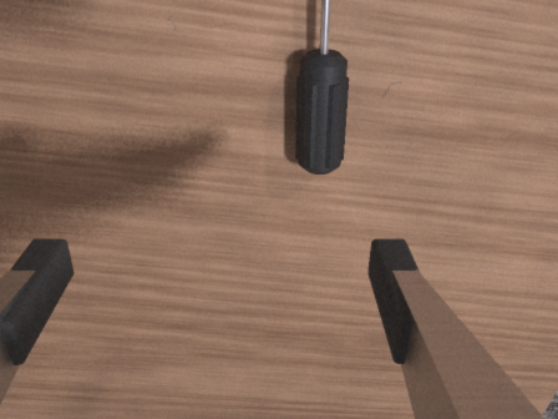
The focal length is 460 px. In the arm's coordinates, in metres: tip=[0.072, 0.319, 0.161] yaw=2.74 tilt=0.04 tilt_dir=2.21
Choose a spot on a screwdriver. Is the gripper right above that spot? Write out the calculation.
Screwdriver: at (323, 72)
Where the gripper would land: (234, 93)
Offset right in the image ~ 0.034 m
Offset up in the image ~ 0.014 m
Image right, in the arm's axes = (cos(yaw), sin(yaw)) = (cos(2.74), sin(2.74)) = (-0.920, 0.391)
Image up, in the arm's axes = (-sin(yaw), cos(yaw)) = (-0.391, -0.920)
Move = offset right * image right + offset up * image up = 0.034 * (-0.920, 0.391) + 0.014 * (-0.391, -0.920) = (-0.037, 0.000) m
Goal = tip + move = (0.072, 0.319) + (-0.037, 0.000) = (0.035, 0.319) m
Length of the move = sqrt((-0.037)**2 + 0.000**2) = 0.037 m
Lined up (within 0.02 m)? 0.037 >= 0.02, so no
